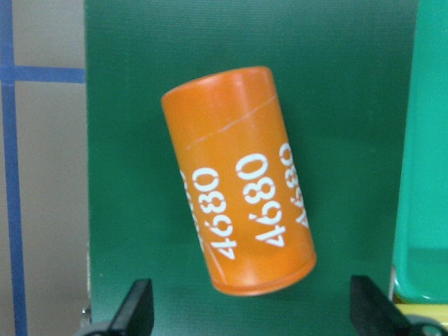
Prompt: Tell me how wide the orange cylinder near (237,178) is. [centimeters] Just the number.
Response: 4.5

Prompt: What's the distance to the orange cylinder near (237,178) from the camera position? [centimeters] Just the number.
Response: 11.9

